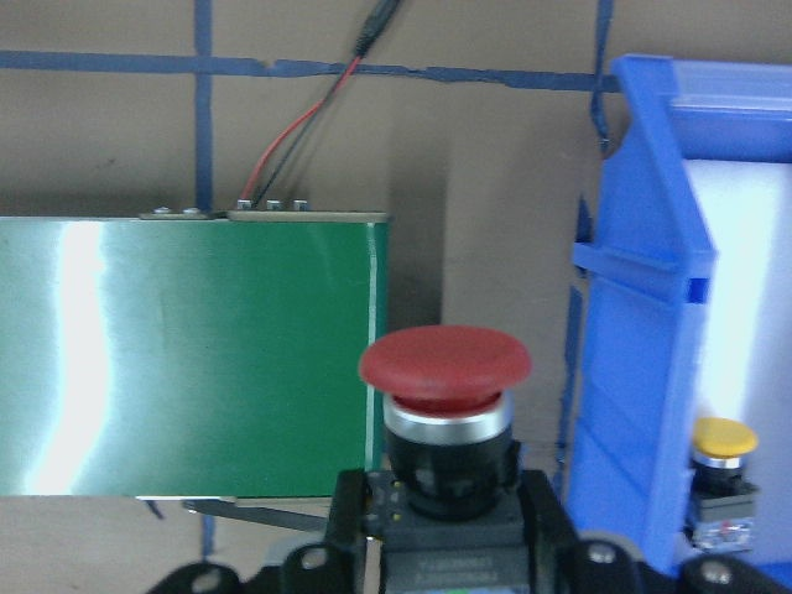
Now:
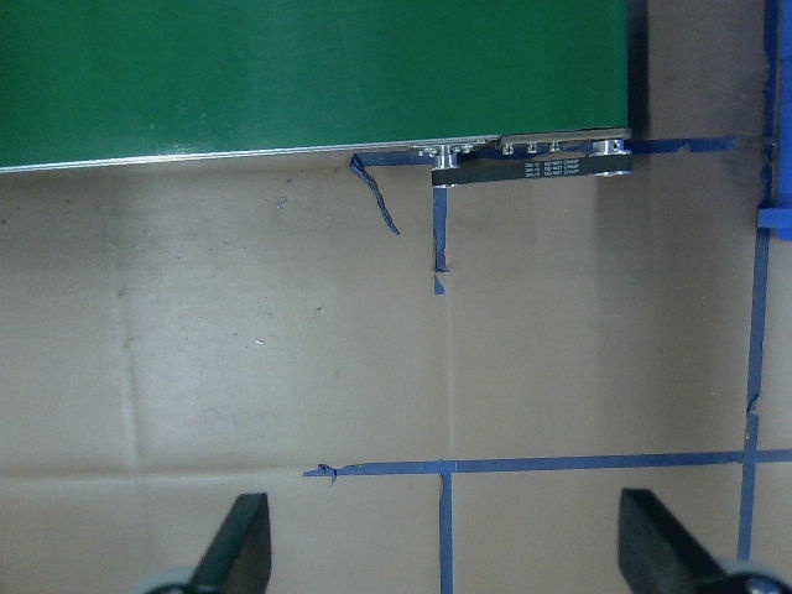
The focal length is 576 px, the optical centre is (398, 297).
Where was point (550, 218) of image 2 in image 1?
hidden
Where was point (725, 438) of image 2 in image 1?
out of view
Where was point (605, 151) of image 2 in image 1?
hidden
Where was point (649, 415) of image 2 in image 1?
out of view
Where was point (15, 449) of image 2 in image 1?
out of view
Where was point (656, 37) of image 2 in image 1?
hidden
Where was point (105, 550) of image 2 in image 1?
out of view
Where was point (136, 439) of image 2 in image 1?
out of view
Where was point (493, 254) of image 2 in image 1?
[267, 543]
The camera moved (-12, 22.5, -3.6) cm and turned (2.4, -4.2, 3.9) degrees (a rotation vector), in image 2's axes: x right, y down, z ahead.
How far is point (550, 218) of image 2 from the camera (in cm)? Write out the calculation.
Match in image 1: hidden, so can't triangulate
Estimated depth ~ 42.8 cm
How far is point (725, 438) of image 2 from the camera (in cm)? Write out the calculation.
Match in image 1: out of view, so can't triangulate
Estimated depth ~ 45.0 cm
